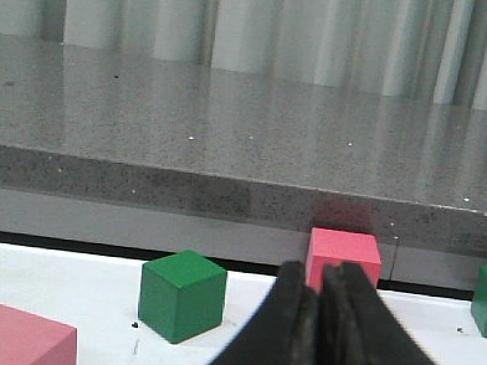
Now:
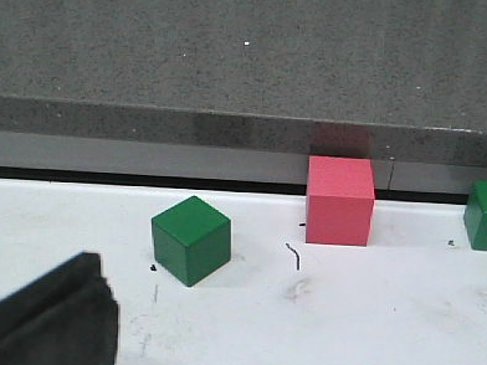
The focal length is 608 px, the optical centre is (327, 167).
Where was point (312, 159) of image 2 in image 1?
[315, 230]
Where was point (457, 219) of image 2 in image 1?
[464, 311]
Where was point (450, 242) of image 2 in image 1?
[459, 329]
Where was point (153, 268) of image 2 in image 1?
[135, 325]
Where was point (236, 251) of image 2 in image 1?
[228, 318]
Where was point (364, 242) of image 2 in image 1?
hidden
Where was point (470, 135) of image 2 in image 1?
[475, 216]
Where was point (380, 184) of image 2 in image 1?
[382, 270]
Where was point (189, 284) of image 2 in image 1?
[174, 342]
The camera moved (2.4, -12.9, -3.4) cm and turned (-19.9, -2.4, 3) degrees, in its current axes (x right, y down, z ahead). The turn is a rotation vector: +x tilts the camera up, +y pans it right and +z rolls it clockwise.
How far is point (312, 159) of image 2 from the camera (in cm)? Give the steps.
Same point in image 1: (315, 230)
Lens distortion: small
Without the rotation = (315, 230) rotated by (19.9, 2.4, -3) degrees = (338, 16)
Parallax in y = 16 − 159 = -143 px
Pixels from centre = 16 − 167 = -151 px
Depth = (focal length × move down − pixels from centre × move ahead) / parallax = (608 × (-12.9) − (-151) × (-3.4)) / (-143) = (-7843.2 − 513.4) / (-143) = -8356.6 / (-143) = 58.4 cm
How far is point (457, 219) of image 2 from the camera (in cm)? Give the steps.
Same point in image 1: (464, 311)
Lens distortion: small
Without the rotation = (464, 311) rotated by (19.9, 2.4, -3) degrees = (490, 89)
Parallax in y = 89 − 219 = -130 px
Pixels from centre = 89 − 167 = -78 px
Depth = (focal length × move down − pixels from centre × move ahead) / parallax = (608 × (-12.9) − (-78) × (-3.4)) / (-130) = (-7843.2 − 265.2) / (-130) = -8108.4 / (-130) = 62.4 cm
